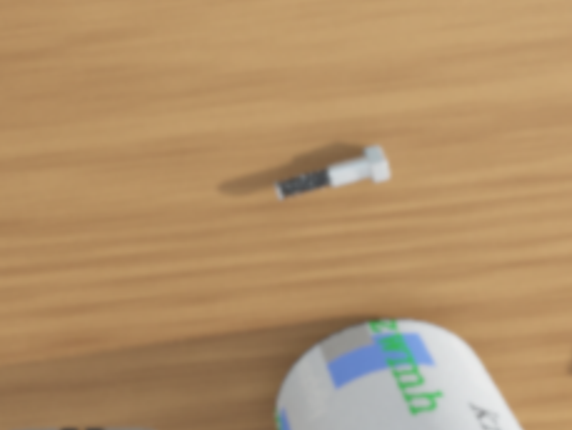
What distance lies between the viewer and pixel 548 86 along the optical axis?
27.3 cm

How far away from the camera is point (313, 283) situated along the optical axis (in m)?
0.29

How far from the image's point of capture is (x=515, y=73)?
0.27 meters

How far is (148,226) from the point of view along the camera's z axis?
27.0cm

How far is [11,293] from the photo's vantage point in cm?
27.2

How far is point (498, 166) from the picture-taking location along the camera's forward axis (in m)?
0.28

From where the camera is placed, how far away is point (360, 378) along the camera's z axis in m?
0.28

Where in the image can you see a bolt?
(338, 173)
